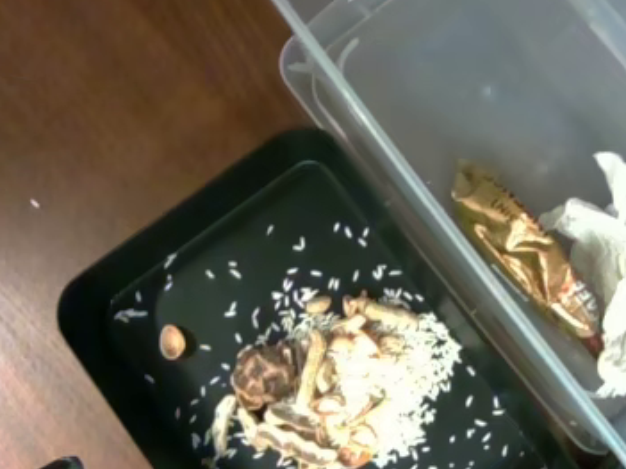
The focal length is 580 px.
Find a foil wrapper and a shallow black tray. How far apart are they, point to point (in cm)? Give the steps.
Foil wrapper: pixel (505, 232), depth ≈ 33.3 cm
Shallow black tray: pixel (291, 197), depth ≈ 36.2 cm
Gap in the image plane ≈ 13.0 cm
Depth gap = 36.2 − 33.3 = 2.9 cm
Distance = √(gap in the image plane² + depth gap²) = √(13.0² + 2.9²) = 13.3 cm
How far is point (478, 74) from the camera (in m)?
0.37
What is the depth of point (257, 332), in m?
0.36
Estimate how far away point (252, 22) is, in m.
0.37
